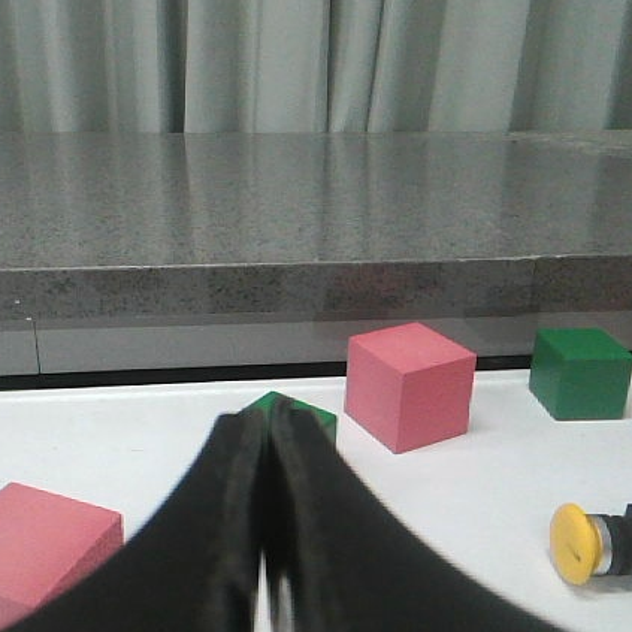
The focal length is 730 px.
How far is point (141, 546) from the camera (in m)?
0.07
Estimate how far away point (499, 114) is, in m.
1.15
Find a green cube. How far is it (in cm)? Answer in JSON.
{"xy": [580, 378], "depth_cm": 49.6}
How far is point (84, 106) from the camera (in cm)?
107.0
